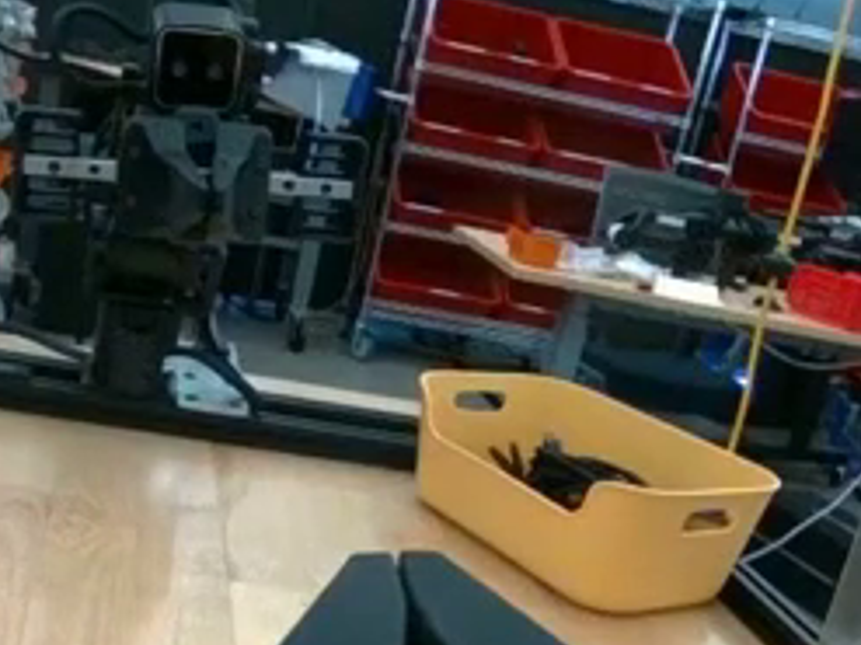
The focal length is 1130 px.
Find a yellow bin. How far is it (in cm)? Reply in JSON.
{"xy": [636, 552], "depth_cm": 58.4}
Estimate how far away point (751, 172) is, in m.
4.61
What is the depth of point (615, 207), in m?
2.85
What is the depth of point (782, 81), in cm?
462.2
